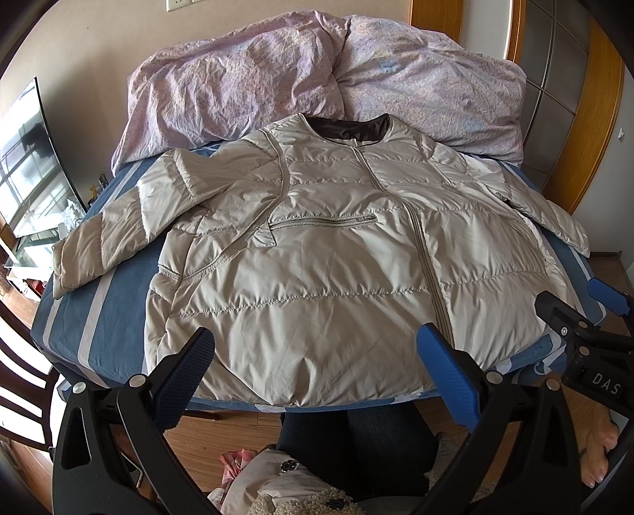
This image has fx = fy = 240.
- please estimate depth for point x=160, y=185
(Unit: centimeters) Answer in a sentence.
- The estimated depth of point x=160, y=185 from the camera is 31.5 cm.
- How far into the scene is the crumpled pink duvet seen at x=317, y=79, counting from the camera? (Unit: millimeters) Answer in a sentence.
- Looking through the camera, the crumpled pink duvet seen at x=317, y=79 is about 449 mm away.
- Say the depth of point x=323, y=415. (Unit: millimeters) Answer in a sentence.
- Looking through the camera, point x=323, y=415 is about 384 mm away.
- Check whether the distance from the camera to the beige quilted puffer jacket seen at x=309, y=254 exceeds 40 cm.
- No.
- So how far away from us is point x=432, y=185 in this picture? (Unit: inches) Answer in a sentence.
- From the lens, point x=432, y=185 is about 13.7 in away.
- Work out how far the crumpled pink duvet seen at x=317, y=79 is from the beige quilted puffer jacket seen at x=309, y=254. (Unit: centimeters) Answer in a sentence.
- The actual distance between the crumpled pink duvet seen at x=317, y=79 and the beige quilted puffer jacket seen at x=309, y=254 is close to 45.9 cm.
